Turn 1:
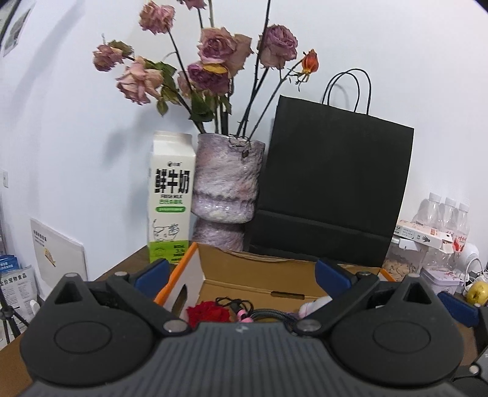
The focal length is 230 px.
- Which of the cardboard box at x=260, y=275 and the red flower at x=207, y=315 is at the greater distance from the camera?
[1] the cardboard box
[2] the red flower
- 1
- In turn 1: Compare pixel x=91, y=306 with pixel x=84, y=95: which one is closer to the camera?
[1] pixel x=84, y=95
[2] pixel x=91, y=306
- 2
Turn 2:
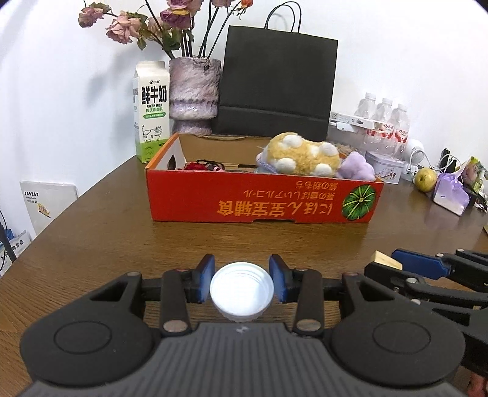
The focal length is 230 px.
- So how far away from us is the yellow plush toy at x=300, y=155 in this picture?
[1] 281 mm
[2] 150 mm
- 1
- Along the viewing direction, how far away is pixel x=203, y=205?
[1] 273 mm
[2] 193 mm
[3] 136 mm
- 1
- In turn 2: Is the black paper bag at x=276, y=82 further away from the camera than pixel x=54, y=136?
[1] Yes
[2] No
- 2
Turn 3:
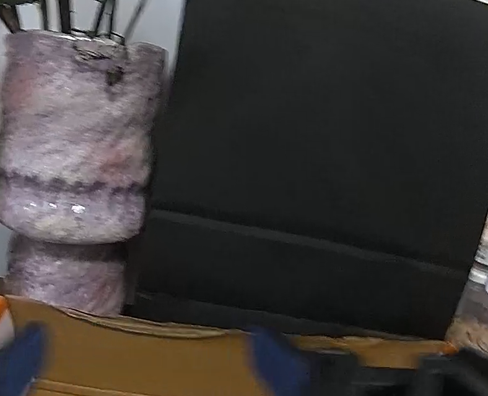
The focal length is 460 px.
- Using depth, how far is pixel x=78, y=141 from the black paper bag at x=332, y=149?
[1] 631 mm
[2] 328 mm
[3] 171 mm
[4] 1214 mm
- 3
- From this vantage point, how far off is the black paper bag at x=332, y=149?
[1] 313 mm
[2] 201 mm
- 1
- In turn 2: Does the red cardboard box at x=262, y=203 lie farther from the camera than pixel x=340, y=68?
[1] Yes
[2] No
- 2
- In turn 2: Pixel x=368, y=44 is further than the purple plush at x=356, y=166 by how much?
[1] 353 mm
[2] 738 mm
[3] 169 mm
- 3
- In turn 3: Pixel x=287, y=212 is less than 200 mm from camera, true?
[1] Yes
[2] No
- 2
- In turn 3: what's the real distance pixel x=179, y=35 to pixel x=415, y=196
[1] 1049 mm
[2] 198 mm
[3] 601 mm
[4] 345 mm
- 2
